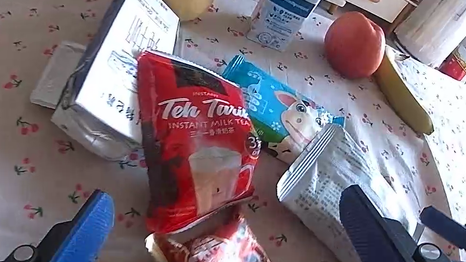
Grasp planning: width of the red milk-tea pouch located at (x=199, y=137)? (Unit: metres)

Just about 0.064 m.

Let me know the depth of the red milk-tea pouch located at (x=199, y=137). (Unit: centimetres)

Depth: 16.1 cm.

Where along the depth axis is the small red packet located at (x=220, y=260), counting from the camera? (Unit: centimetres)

13.5 cm from the camera.

